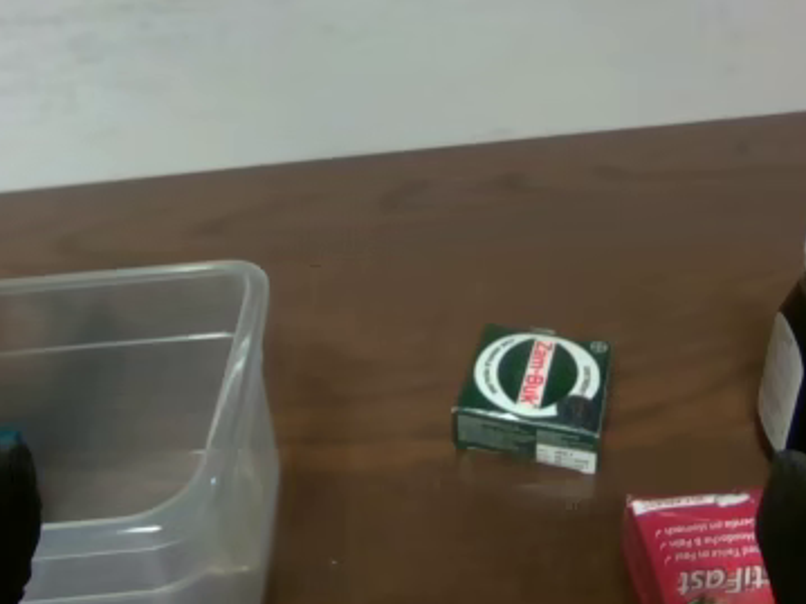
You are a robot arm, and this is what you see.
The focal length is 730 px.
- the small green box, width
Reply in plain English.
- Something like 6.0 centimeters.
